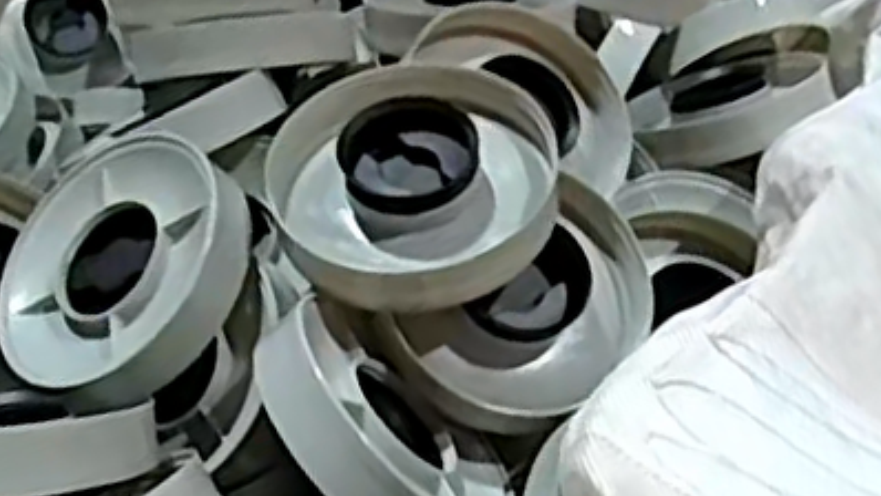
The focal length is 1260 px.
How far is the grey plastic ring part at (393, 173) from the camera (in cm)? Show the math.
Opposite edges: (262, 180), (559, 180)
True span ~ 16.1 cm
Apparent span = 559 - 262 = 297 px
Distance from the camera = focal length * true span / apparent span = 1260 * 16.1 / 297 = 68.3 cm
